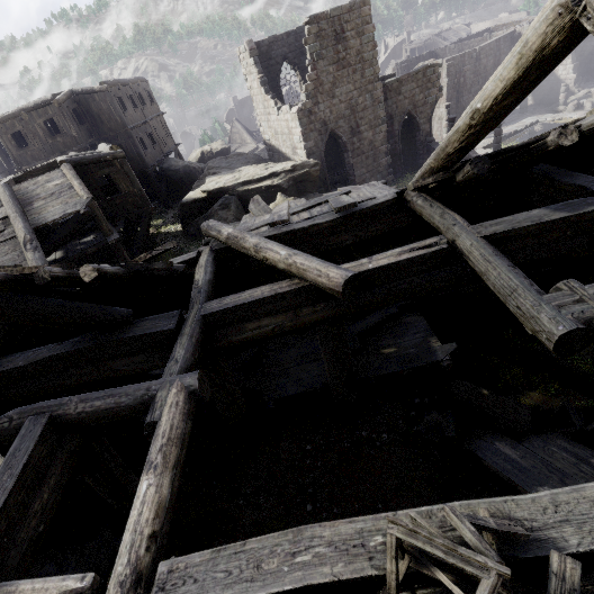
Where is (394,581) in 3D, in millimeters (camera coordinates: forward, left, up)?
(2255, -576, -1710)

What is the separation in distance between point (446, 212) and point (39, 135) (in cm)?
2525

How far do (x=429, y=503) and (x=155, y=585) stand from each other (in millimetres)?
4942

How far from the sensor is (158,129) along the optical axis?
29.0 metres

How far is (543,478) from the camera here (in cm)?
562

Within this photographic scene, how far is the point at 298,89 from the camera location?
61077 millimetres

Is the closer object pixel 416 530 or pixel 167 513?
pixel 416 530

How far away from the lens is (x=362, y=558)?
265 cm

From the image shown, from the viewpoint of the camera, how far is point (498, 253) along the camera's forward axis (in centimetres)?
525

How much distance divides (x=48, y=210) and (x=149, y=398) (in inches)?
478

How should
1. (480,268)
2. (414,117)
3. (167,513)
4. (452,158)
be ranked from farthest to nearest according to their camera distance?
1. (414,117)
2. (452,158)
3. (480,268)
4. (167,513)

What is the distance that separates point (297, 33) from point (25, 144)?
64.7 feet

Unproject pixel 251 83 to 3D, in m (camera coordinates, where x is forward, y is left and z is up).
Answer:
(23.27, 3.08, 14.09)

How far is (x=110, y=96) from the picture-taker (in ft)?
73.5

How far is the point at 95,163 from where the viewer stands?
1508 centimetres

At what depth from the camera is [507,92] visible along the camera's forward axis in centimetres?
395

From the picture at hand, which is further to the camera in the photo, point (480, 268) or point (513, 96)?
point (480, 268)

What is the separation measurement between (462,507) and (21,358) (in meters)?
7.29

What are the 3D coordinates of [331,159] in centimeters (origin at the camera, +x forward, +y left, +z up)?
(2862, -261, 1101)

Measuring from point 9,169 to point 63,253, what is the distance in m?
16.2

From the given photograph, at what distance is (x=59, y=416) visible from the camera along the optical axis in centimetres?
479

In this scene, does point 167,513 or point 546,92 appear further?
point 546,92

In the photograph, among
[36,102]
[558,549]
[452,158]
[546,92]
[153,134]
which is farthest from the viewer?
[546,92]
